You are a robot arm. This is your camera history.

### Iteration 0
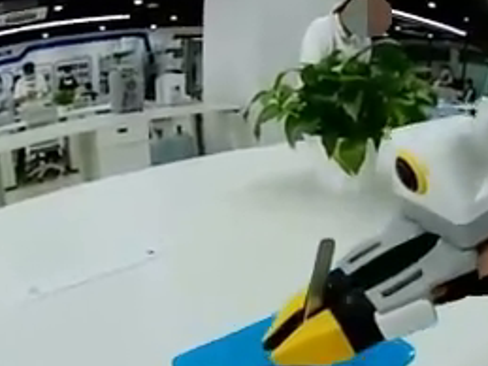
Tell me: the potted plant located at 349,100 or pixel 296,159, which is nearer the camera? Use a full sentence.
Depth-wise, of the potted plant located at 349,100 and pixel 296,159, the nearer is the potted plant located at 349,100.
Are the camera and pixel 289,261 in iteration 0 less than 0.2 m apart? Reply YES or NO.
NO
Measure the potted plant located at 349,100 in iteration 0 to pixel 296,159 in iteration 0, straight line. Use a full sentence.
The 3D distance between the potted plant located at 349,100 in iteration 0 and pixel 296,159 in iteration 0 comes to 0.48 m.

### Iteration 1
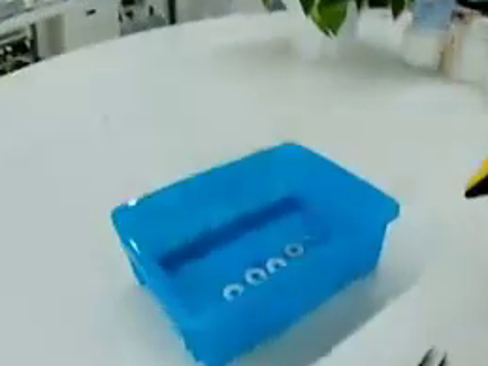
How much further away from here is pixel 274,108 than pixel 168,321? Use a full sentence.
Pixel 274,108 sits deeper in the scene than pixel 168,321, by 0.29 m.
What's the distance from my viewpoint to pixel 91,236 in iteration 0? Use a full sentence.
In camera coordinates, pixel 91,236 in iteration 0 has a depth of 0.71 m.
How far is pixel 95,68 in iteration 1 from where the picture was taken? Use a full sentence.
The image puts pixel 95,68 in iteration 1 at a depth of 0.79 m.
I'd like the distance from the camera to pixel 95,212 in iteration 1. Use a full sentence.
The estimated depth of pixel 95,212 in iteration 1 from the camera is 0.36 m.
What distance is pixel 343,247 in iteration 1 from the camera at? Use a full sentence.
From the lens, pixel 343,247 in iteration 1 is about 0.24 m away.
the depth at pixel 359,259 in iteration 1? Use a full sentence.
Pixel 359,259 in iteration 1 is at a depth of 0.26 m.
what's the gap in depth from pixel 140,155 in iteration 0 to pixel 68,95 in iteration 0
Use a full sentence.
Measured from the camera, pixel 68,95 in iteration 0 sits behind pixel 140,155 in iteration 0 by 2.33 m.
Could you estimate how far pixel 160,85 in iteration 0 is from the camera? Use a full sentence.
Pixel 160,85 in iteration 0 sits 3.67 m from the camera.
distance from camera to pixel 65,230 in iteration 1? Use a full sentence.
Relative to the camera, pixel 65,230 in iteration 1 sits at a depth of 0.34 m.
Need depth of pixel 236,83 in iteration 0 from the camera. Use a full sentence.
The depth of pixel 236,83 in iteration 0 is 3.38 m.
